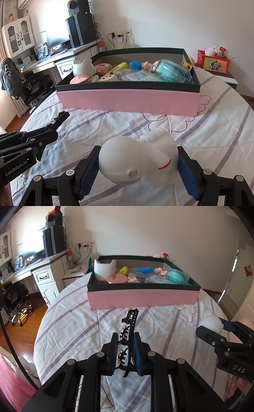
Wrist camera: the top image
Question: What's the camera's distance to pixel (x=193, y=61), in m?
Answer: 0.980 meters

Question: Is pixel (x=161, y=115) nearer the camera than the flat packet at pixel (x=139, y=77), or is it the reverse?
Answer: Pixel (x=161, y=115)

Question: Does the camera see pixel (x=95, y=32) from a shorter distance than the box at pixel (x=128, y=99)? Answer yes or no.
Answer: No

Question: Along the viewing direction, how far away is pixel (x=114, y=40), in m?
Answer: 1.320 meters

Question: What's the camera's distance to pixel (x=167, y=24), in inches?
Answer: 41.3 inches

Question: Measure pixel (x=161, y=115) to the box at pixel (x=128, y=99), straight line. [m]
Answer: 0.060 meters

